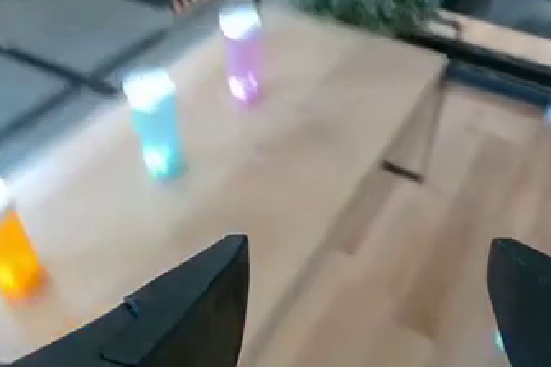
Splitting the photo into two halves along a vertical line through the gripper, is the translucent pink bottle at column 237, row 18 found in the right or left part?
Answer: left
If this photo were flipped horizontally, which side of the translucent pink bottle at column 237, row 18 would the white cap at column 150, row 86 appear on, left or right?
Answer: right
If this photo were printed across a two-page spread, which page would the white cap at column 150, row 86 be on, right or left?
Answer: left
